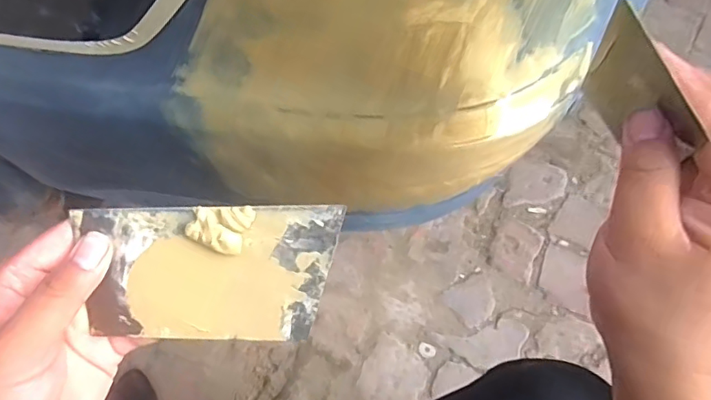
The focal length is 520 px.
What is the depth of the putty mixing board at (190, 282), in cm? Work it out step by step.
Opposite edges: (73, 238), (338, 238)
True span ~ 13.9 cm
Apparent span = 338 - 73 = 265 px
Distance from the camera = focal length * true span / apparent span = 520 * 13.9 / 265 = 27.3 cm
